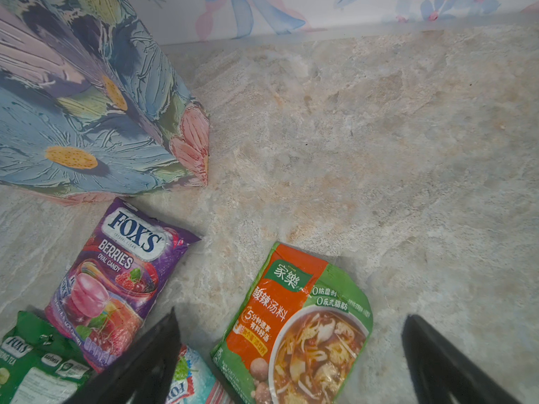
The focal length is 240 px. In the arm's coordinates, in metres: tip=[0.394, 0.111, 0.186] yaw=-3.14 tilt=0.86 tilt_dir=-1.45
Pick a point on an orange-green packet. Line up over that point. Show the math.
Orange-green packet: at (285, 353)
Spot straight below the gripper: (311, 307)
Error right in the picture ≈ -0.026 m
Error up in the picture ≈ -0.037 m
Picture right, in the arm's axes = (cos(yaw), sin(yaw)) = (cos(-3.14), sin(-3.14)) = (-1.000, -0.002)
Picture up, in the arm's axes = (-sin(yaw), cos(yaw)) = (0.002, -1.000)
Move = error right × picture right + error up × picture up = -0.026 × (-1.000, -0.002) + (-0.037) × (0.002, -1.000) = (0.026, 0.037) m
New position = tip + move = (0.394, 0.111) + (0.026, 0.037) = (0.420, 0.148) m
Distance to move = √(0.026² + 0.037²) = 0.045 m
Lined up already (within 0.02 m)? 0.045 ≥ 0.02, so no
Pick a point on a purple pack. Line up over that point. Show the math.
Purple pack: at (97, 309)
Spot straight below the gripper: (311, 307)
Error right in the picture ≈ -0.228 m
Error up in the picture ≈ -0.001 m
Picture right, in the arm's axes = (cos(yaw), sin(yaw)) = (cos(-3.14), sin(-3.14)) = (-1.000, -0.002)
Picture up, in the arm's axes = (-sin(yaw), cos(yaw)) = (0.002, -1.000)
Move = error right × picture right + error up × picture up = -0.228 × (-1.000, -0.002) + (-0.001) × (0.002, -1.000) = (0.228, 0.001) m
New position = tip + move = (0.394, 0.111) + (0.228, 0.001) = (0.622, 0.112) m
Distance to move = √(0.228² + 0.001²) = 0.228 m
Lined up already (within 0.02 m)? 0.228 ≥ 0.02, so no
